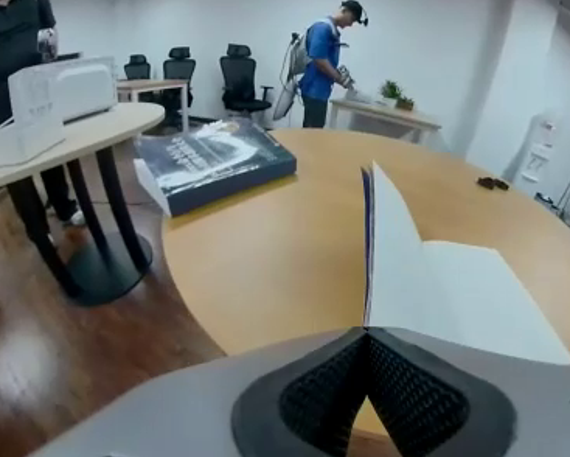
The camera is separated from the surface at [556, 106] by 131.7 cm.
Between the surface at [564, 325] and the surface at [325, 58], the one closer to the camera is the surface at [564, 325].
The distance between the lens and the surface at [263, 330] is 21.1 cm.
Judging by eye, the surface at [479, 67] is 167.2 cm from the camera.
